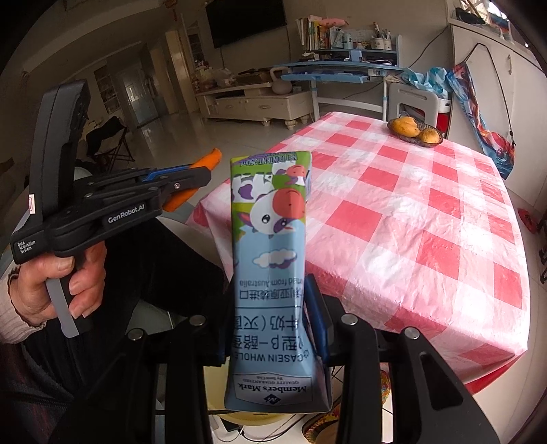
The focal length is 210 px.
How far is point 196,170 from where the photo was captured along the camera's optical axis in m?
0.165

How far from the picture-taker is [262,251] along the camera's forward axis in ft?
0.277

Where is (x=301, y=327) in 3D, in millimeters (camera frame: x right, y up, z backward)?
(11, -38, -76)

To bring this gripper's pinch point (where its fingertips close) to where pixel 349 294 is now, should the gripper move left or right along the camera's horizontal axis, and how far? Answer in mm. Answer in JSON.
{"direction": "right", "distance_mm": 70}

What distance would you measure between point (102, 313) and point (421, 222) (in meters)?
0.396

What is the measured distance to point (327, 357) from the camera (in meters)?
0.063

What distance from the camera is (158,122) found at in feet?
11.685

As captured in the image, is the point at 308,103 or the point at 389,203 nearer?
the point at 389,203

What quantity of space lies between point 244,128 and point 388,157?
1777 mm

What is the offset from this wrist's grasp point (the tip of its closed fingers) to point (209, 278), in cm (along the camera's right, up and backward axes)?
(-13.2, -6.4, -28.1)

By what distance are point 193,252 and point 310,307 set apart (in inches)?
13.38

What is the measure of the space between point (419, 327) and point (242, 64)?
2.589 m

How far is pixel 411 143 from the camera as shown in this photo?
0.354 metres

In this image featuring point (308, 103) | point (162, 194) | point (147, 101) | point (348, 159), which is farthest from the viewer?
point (147, 101)

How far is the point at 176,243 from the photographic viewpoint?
0.330 meters

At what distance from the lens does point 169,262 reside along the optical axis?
301 millimetres

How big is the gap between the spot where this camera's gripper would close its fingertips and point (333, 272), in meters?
0.079

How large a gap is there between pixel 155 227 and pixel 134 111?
499.4cm

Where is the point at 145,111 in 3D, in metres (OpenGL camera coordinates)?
(-2.910, 2.679, -3.581)

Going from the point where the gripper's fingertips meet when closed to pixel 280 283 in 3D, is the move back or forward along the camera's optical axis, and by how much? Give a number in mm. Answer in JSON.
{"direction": "back", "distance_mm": 49}

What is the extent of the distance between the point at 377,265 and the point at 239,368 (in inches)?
6.27

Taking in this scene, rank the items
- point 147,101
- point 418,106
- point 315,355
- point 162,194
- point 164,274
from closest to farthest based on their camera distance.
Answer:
point 315,355, point 162,194, point 164,274, point 418,106, point 147,101

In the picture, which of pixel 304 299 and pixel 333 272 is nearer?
pixel 304 299

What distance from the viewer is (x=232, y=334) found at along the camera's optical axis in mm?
77

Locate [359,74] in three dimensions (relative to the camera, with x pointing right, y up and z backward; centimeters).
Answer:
(43.5, 78.8, -78.6)

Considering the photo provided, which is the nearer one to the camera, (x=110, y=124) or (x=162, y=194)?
(x=162, y=194)

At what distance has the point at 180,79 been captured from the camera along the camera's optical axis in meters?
2.899
